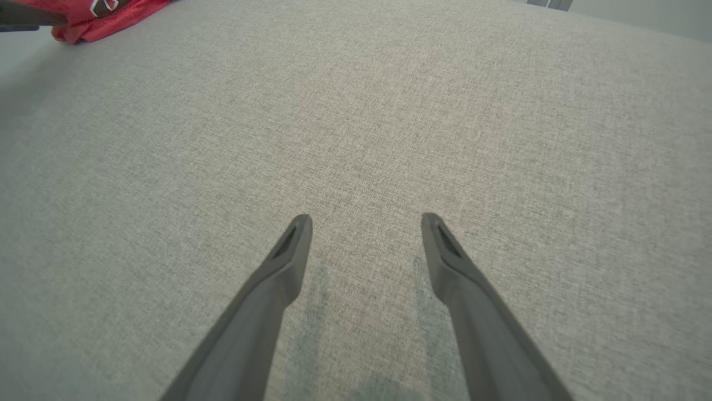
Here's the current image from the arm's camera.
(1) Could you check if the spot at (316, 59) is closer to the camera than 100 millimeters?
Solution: no
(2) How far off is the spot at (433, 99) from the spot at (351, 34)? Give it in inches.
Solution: The distance is about 4.3 inches.
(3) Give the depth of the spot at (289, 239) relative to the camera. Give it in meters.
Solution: About 0.093 meters.
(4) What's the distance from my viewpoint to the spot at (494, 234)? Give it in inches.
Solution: Close to 5.3 inches.
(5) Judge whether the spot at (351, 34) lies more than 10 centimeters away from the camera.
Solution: yes
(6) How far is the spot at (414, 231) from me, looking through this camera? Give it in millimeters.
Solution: Roughly 141 millimeters from the viewpoint.
